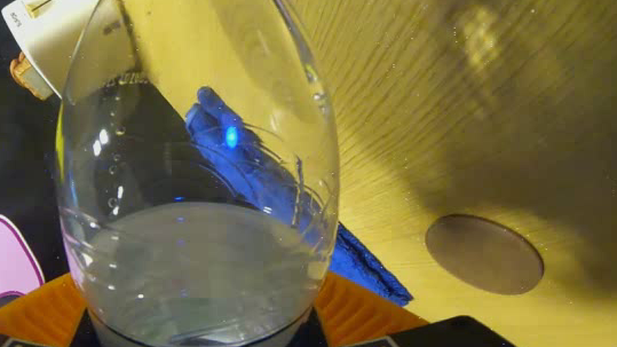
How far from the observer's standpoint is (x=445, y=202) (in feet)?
0.732

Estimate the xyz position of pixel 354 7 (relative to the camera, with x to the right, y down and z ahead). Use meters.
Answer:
(0.026, -0.084, 0.154)

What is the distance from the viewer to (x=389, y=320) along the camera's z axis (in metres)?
0.099

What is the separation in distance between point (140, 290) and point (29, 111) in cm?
58.2

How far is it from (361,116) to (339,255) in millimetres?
224

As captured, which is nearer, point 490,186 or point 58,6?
point 490,186

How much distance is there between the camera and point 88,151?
6.6 cm

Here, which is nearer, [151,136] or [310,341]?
[151,136]

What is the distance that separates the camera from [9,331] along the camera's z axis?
0.066 meters

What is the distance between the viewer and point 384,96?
0.193 meters

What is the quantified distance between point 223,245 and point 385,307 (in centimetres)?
6.1

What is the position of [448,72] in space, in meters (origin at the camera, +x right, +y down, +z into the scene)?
(0.064, -0.045, 0.148)

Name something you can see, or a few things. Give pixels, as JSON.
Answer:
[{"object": "round brown coaster", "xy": [484, 253]}, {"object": "clear water bottle", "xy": [196, 132]}]

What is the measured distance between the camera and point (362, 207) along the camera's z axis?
0.325 m

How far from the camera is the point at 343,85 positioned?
0.694 ft

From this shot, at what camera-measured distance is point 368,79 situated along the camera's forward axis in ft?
0.629

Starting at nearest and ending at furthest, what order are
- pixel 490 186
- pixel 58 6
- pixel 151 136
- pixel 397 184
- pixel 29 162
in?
pixel 151 136, pixel 490 186, pixel 397 184, pixel 58 6, pixel 29 162

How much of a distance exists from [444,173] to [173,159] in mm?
174
